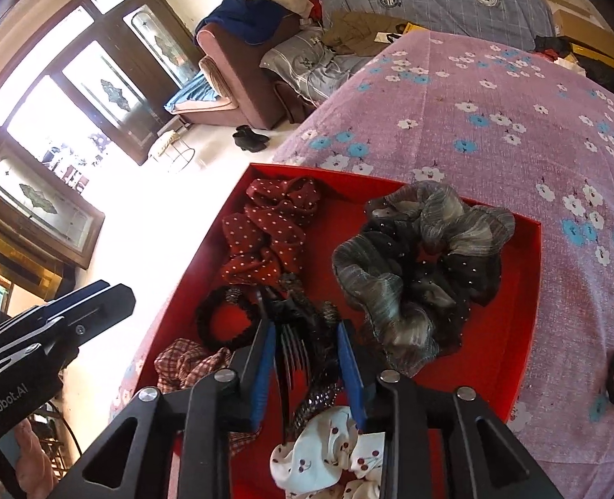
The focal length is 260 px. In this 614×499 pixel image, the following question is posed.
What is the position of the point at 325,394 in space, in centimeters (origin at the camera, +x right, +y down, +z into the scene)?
(1.0, 7.5, 11.7)

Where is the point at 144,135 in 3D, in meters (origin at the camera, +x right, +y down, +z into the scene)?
(-2.053, -1.481, 2.560)

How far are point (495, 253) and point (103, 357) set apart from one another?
2.220 m

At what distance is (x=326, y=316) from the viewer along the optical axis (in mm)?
130

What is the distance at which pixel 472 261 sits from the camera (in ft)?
0.348

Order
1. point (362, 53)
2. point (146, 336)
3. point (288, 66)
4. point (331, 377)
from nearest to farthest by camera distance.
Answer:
point (331, 377), point (146, 336), point (362, 53), point (288, 66)

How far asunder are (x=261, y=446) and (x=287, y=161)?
0.258 m

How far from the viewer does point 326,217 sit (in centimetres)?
19.9

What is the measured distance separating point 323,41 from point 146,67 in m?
2.423

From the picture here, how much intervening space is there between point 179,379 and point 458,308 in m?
0.181

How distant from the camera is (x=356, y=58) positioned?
3.505ft

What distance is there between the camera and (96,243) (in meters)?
2.275

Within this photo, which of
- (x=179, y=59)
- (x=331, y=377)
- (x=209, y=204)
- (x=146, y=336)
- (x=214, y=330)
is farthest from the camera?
(x=179, y=59)

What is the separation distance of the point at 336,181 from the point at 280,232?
5.8 cm

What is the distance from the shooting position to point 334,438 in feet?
0.333

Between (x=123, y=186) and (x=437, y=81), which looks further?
(x=123, y=186)

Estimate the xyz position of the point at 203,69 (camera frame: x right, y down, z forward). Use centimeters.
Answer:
(-67.9, -120.3, 129.3)

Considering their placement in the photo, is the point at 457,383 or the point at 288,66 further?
the point at 288,66

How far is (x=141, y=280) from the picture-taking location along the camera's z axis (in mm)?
1552

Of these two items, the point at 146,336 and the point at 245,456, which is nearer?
the point at 245,456

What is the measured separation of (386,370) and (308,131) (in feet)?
0.874

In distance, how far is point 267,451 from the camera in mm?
132

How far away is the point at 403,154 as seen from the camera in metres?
0.218
